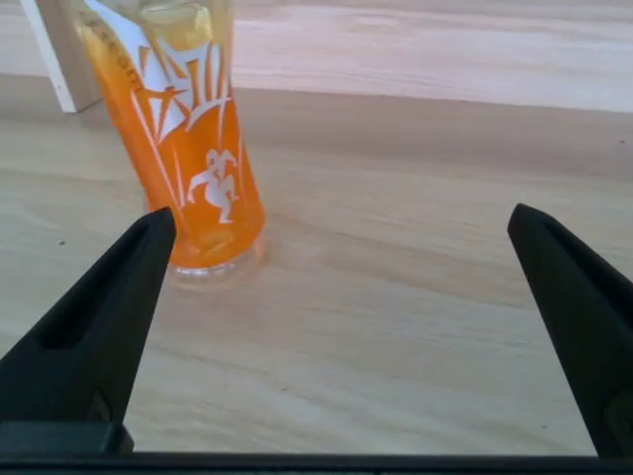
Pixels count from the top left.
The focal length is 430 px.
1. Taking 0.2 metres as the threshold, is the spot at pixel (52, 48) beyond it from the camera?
yep
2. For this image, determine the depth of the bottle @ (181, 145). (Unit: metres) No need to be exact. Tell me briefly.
Around 0.19 metres.
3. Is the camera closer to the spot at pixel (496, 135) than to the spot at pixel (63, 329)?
nope
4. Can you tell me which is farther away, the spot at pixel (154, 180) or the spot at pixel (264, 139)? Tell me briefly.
The spot at pixel (264, 139).
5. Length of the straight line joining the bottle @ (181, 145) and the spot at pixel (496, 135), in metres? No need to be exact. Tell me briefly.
Somewhere around 0.26 metres.
